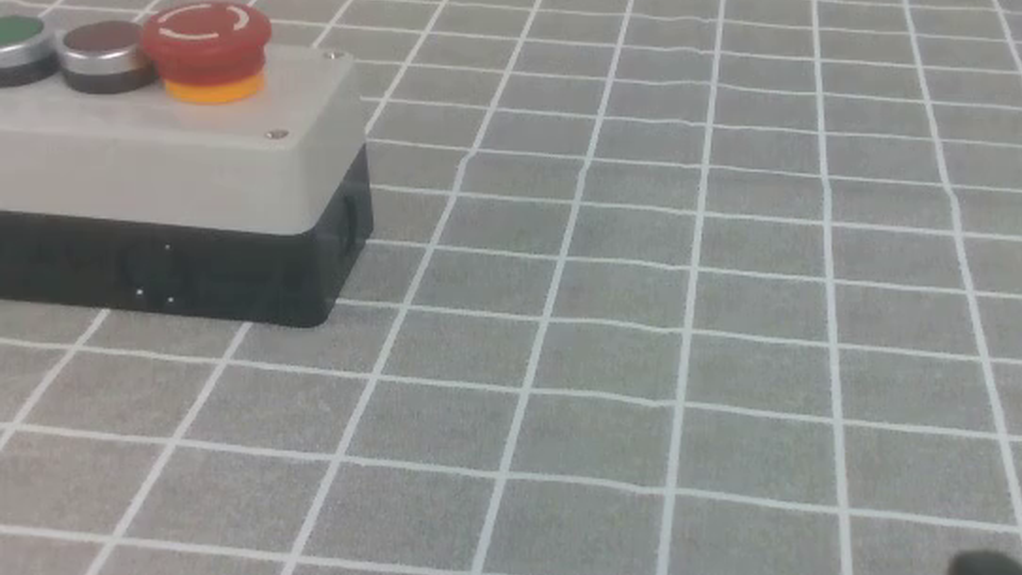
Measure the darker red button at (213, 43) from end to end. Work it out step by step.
Real size ≈ 3.4 cm
Edge pixels: (142, 43), (266, 43)
Size in pixels = 266 - 142 = 124 px
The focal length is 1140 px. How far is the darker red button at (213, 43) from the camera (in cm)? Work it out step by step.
Distance from the camera = focal length * real size / size in pixels = 1140 * 3.4 / 124 = 31.3 cm
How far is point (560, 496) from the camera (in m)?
0.314
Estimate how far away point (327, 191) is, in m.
0.355
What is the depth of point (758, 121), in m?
0.489
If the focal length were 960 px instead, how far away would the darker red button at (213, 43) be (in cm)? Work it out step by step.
Distance from the camera = focal length * real size / size in pixels = 960 * 3.4 / 124 = 26.3 cm
